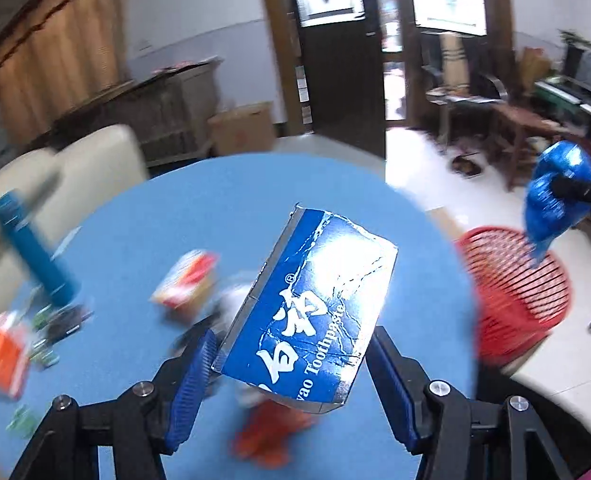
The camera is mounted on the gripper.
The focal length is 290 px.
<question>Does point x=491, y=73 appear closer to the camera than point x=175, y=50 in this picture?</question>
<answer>Yes</answer>
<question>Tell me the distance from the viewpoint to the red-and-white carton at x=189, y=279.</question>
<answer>34.3 centimeters</answer>
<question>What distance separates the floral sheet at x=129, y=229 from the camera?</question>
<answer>Can't see any floral sheet</answer>
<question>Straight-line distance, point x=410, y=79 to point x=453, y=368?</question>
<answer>259.9 centimeters</answer>
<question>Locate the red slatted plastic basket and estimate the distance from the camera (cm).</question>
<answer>x=521, y=292, 45.3 centimeters</answer>
